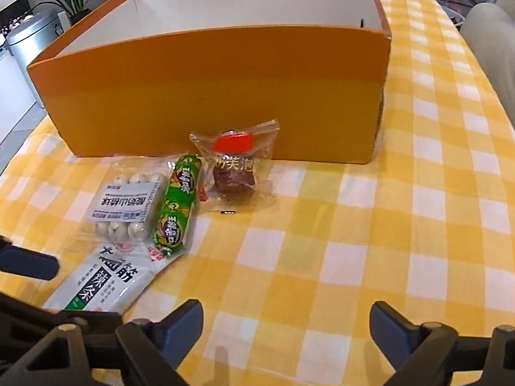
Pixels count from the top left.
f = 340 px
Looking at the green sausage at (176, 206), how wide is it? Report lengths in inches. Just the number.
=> 0.9
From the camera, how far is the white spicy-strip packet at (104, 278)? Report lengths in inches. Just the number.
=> 8.1
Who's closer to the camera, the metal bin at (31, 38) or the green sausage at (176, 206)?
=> green sausage
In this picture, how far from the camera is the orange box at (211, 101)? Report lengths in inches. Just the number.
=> 9.0
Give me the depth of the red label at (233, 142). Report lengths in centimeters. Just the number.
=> 23.0
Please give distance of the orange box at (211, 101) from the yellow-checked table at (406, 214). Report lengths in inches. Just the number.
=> 6.4
